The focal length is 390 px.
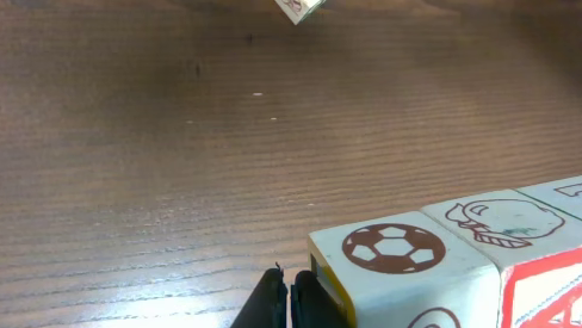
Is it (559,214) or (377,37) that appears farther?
(377,37)

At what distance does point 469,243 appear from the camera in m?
0.086

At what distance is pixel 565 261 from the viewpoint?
0.262ft

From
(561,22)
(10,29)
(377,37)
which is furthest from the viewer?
(561,22)

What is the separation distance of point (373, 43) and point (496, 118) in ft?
0.376

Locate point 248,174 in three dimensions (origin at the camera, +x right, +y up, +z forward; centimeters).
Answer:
(-2.5, -0.6, 23.4)

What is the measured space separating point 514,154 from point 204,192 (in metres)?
0.234

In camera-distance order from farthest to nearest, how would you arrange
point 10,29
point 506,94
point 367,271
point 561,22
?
point 561,22 → point 506,94 → point 10,29 → point 367,271

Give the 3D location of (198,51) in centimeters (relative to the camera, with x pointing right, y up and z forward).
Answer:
(-5.5, 6.6, 22.7)

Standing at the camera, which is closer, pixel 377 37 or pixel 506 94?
pixel 377 37

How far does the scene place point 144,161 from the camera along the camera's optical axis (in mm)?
217

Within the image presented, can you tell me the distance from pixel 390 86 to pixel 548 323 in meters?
0.202

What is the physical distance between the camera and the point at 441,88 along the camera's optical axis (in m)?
0.278

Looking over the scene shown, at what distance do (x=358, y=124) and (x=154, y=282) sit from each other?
0.157 metres

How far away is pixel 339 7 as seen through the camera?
0.255 meters

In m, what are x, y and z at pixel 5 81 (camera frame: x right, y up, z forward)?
(-0.148, 0.043, 0.197)

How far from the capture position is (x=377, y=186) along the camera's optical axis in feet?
0.851

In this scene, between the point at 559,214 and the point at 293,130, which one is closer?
the point at 559,214

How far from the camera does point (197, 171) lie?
225 millimetres

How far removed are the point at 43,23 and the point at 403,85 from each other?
0.222 meters

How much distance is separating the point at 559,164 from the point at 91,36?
34.9 cm

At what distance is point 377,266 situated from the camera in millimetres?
82

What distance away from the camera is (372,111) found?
0.260 meters
